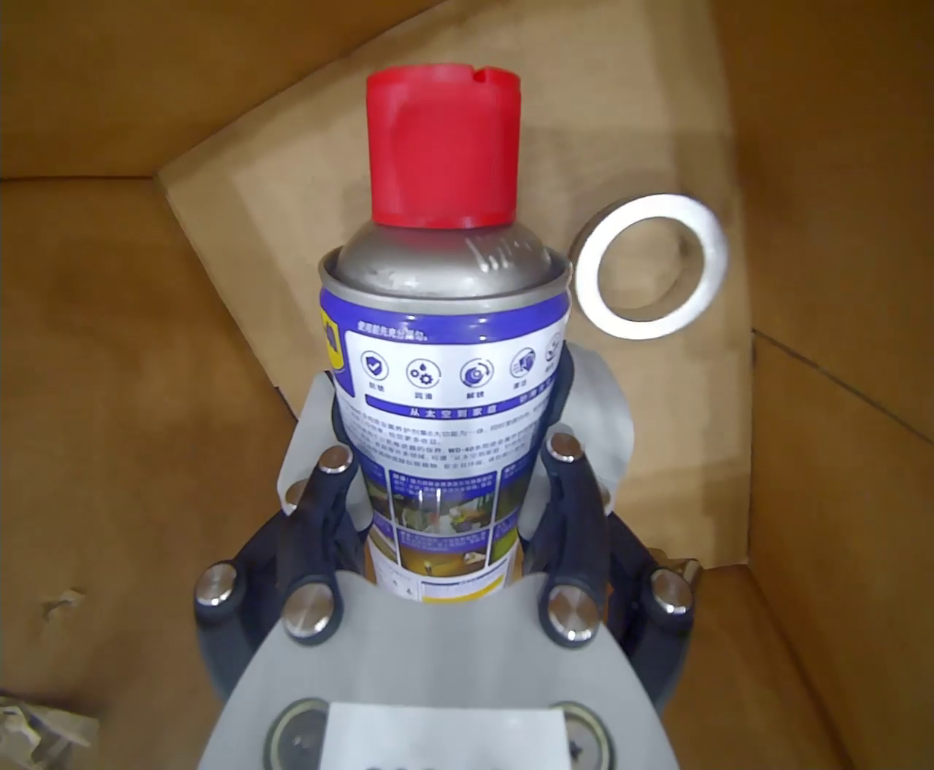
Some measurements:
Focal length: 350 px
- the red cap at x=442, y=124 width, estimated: 3.1 centimetres
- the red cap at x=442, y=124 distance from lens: 6.4 centimetres
